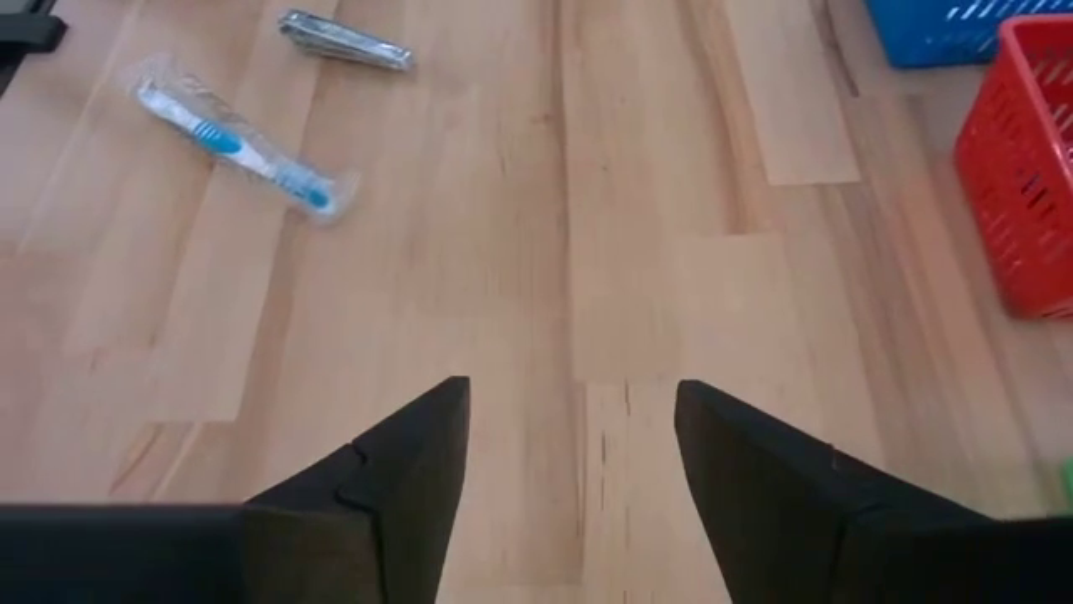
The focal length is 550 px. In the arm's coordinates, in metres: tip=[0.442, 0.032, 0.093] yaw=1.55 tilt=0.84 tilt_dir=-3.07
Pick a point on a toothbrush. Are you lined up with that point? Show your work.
Toothbrush: pixel (235, 143)
Going straight down, the gripper lands at: (587, 483)
Gap right in the picture: about -0.172 m
Gap up in the picture: about 0.164 m
Picture right, in the arm's axes = (cos(yaw), sin(yaw)) = (cos(1.55), sin(1.55)) = (0.021, 1.000)
Picture up, in the arm's axes = (-sin(yaw), cos(yaw)) = (-1.000, 0.021)
Move = gap right * picture right + gap up * picture up = -0.172 * (0.021, 1.000) + 0.164 * (-1.000, 0.021) = (-0.168, -0.169) m
New position = tip + move = (0.442, 0.032) + (-0.168, -0.169) = (0.274, -0.137) m
Distance to move = sqrt((-0.168)^2 + (-0.169)^2) = 0.238 m
Lined up (within 0.02 m)? 0.238 >= 0.02, so no
